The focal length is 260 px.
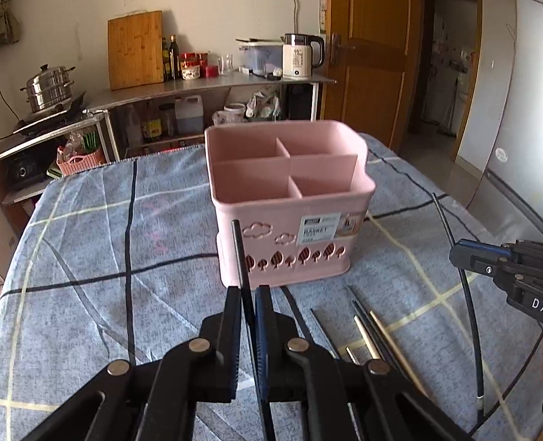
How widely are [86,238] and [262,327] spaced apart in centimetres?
33.1

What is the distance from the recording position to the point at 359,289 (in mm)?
269

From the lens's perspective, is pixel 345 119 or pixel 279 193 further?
pixel 345 119

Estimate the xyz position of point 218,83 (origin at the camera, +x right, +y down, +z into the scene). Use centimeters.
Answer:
(-23.1, -63.2, 107.5)

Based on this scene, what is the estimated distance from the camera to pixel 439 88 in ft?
8.959

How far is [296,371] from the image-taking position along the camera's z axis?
0.238 ft

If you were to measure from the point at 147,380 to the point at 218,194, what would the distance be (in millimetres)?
183

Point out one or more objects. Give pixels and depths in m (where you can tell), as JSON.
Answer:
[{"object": "black chopstick", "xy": [239, 256]}, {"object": "pink divided basket", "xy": [288, 205], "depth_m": 0.209}, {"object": "steel counter", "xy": [207, 86], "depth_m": 1.027}]

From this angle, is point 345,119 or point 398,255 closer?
point 398,255

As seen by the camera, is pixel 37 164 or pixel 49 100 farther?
pixel 37 164

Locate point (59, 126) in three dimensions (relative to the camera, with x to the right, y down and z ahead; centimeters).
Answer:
(-88.4, -41.1, 79.1)

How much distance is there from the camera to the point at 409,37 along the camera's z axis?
4.120 feet

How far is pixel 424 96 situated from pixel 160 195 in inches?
138.42

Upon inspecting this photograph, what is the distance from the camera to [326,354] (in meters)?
0.075

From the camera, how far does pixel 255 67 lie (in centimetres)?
125.5

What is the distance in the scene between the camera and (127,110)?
3.797ft

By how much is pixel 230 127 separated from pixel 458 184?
2.541 m

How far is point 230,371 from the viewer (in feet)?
0.233
